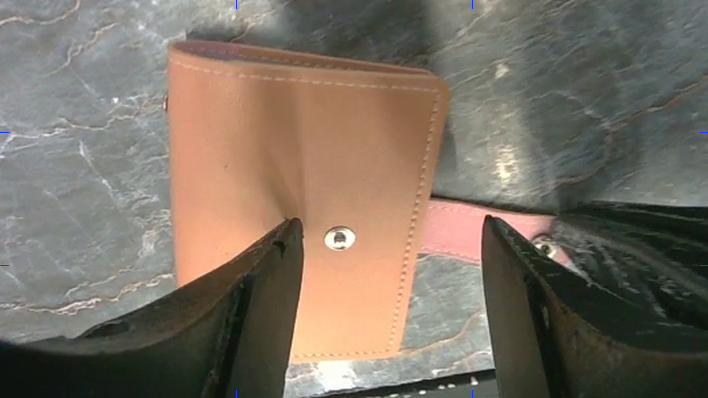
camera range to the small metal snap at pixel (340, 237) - 16 cm
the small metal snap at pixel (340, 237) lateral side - Left
